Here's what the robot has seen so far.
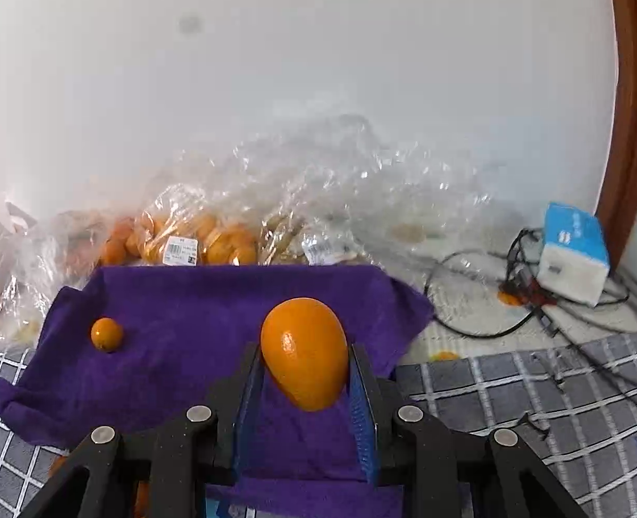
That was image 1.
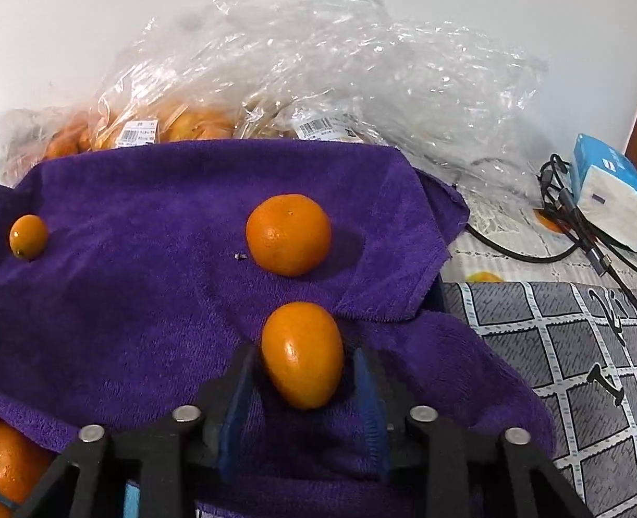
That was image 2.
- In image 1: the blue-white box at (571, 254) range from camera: 27 cm
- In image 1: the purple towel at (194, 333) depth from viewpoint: 28 cm
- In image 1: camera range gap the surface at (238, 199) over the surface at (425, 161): 7 cm
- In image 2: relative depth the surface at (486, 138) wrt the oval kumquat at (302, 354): 16 cm
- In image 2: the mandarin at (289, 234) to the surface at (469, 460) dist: 12 cm
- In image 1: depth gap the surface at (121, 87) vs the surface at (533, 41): 8 cm
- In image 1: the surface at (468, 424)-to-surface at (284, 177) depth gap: 18 cm
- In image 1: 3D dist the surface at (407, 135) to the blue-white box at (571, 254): 24 cm
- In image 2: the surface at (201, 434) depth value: 7 cm
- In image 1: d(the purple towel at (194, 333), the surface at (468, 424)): 25 cm
